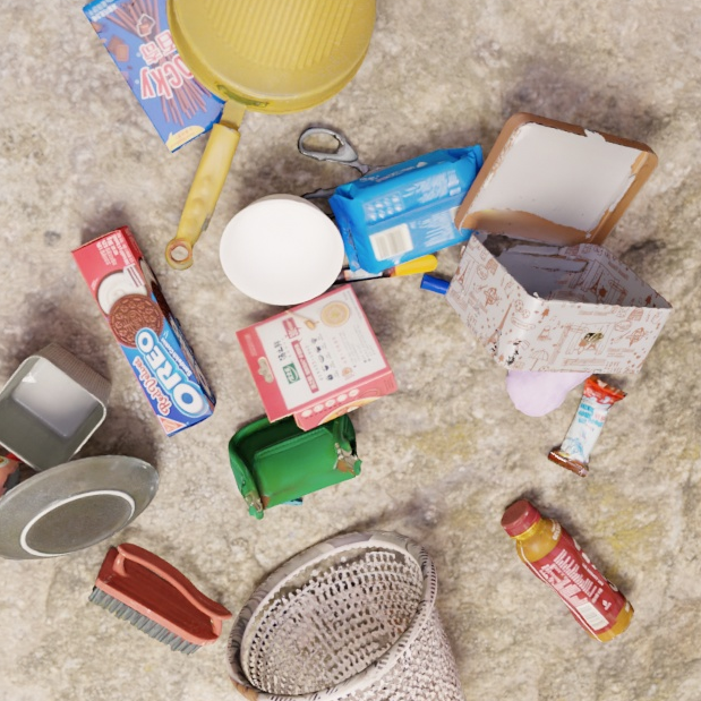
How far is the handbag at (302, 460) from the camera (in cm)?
103.5
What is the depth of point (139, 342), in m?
1.00
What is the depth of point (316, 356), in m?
1.00
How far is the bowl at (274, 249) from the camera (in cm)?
101.2
